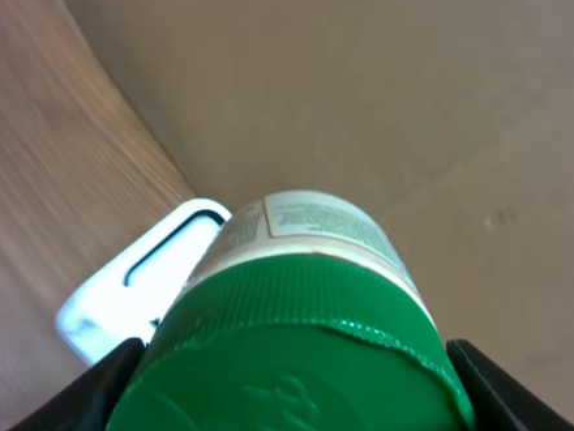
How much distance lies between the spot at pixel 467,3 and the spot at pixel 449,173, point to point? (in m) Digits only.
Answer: 0.098
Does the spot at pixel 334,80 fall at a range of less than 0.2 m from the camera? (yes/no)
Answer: no
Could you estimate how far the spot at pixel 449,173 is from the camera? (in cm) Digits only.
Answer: 26.4
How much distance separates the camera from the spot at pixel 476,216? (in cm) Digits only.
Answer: 26.3
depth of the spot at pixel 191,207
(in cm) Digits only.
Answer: 29.6
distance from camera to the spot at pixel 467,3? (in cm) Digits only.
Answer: 22.5
